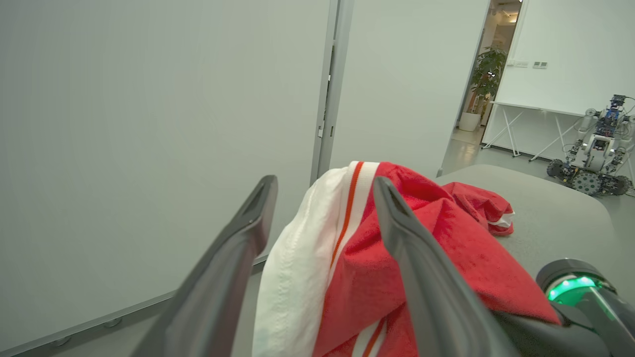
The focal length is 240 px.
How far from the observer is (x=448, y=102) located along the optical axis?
1.27 m

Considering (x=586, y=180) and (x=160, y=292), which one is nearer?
(x=160, y=292)

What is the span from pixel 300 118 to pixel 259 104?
0.456 feet

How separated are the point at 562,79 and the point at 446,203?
4.32 m

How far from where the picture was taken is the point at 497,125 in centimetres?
379.9

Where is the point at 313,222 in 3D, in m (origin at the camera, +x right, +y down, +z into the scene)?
(-0.002, 0.030, 0.140)

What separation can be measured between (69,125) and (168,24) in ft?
0.80

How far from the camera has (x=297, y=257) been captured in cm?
13.1

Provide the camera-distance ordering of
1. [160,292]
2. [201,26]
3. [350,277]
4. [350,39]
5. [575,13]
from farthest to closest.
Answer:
1. [575,13]
2. [350,39]
3. [160,292]
4. [201,26]
5. [350,277]

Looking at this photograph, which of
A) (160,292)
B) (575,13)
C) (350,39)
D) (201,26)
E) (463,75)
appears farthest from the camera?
(575,13)

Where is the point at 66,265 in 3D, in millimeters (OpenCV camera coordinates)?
(-495, 189, 447)

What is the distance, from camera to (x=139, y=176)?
486 mm

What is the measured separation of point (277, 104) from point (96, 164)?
1.319ft

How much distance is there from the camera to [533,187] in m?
0.87

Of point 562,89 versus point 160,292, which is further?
point 562,89

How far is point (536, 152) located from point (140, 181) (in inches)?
181.03

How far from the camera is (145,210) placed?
1.686ft

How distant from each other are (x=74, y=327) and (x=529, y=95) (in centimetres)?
467.4

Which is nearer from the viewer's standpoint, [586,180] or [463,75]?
[463,75]

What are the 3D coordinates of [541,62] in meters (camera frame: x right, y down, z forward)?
(3.004, -1.441, 3.111)

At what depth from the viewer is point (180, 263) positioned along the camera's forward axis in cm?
60.6

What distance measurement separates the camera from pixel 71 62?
36.3cm

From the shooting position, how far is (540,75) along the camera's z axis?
3.14 metres
